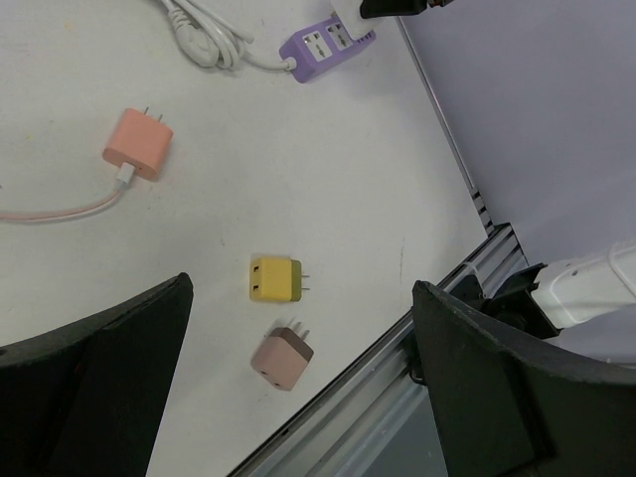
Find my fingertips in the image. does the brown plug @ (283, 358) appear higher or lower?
Lower
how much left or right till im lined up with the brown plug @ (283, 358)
Left 25 millimetres
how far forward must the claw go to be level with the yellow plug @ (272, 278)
126 millimetres
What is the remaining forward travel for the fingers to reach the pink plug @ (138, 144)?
178 millimetres
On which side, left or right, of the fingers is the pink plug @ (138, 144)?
Left
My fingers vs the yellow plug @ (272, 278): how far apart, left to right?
Left 37 millimetres
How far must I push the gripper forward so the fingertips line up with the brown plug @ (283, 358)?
63 millimetres
